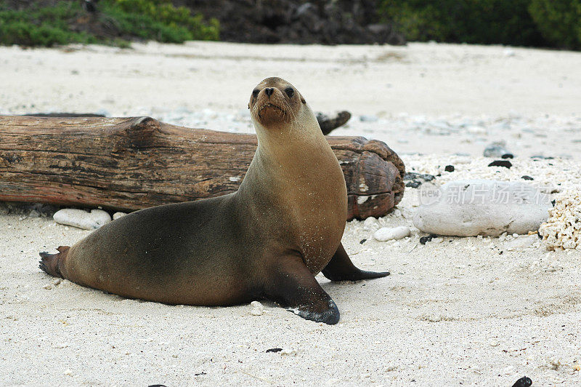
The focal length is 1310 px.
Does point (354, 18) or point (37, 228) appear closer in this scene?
point (37, 228)

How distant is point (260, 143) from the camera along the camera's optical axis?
7.80m

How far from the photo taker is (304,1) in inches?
1978

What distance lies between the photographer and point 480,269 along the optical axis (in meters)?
8.76

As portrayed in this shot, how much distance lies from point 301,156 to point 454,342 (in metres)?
1.86

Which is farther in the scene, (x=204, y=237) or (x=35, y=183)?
(x=35, y=183)

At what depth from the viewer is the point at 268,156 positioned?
768cm

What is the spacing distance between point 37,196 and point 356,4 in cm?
4232

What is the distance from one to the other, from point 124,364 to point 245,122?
44.9 ft

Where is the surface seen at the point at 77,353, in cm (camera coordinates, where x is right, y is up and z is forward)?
(-101, -75, 620)

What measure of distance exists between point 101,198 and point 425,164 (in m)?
3.82

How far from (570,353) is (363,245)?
4790 mm

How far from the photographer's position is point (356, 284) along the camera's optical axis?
8539 mm

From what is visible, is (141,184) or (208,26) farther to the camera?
(208,26)

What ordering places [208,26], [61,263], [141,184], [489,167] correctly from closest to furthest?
1. [61,263]
2. [141,184]
3. [489,167]
4. [208,26]

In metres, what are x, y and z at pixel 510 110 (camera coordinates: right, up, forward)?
(3.96, 1.48, 23.55)

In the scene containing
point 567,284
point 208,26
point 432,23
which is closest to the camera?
point 567,284

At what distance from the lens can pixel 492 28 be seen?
183 ft

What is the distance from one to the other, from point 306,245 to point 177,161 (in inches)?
133

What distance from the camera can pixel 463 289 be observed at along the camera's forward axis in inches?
313

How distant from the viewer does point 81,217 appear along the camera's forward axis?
1129 cm

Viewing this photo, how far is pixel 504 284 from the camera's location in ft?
26.2

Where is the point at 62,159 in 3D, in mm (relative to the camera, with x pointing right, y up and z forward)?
(-1924, 285, 11086)
